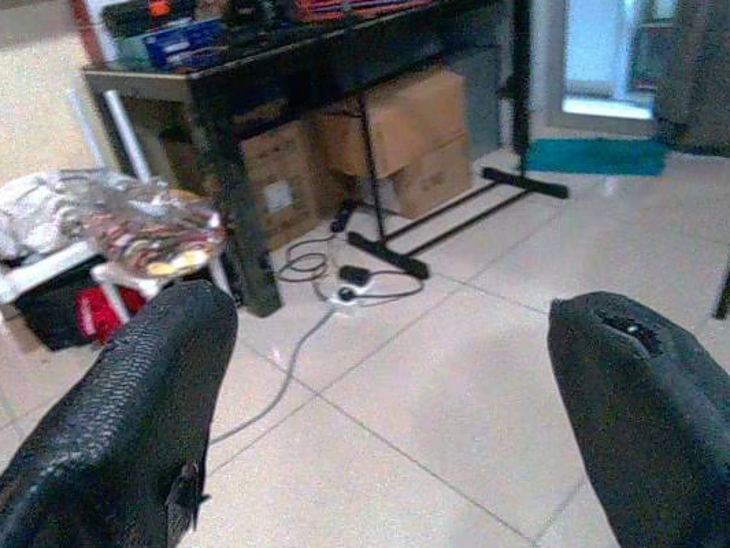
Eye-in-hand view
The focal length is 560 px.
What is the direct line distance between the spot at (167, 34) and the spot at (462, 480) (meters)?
1.36

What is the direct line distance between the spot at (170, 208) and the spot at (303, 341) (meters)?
0.46

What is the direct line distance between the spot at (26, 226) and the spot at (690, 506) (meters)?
1.74

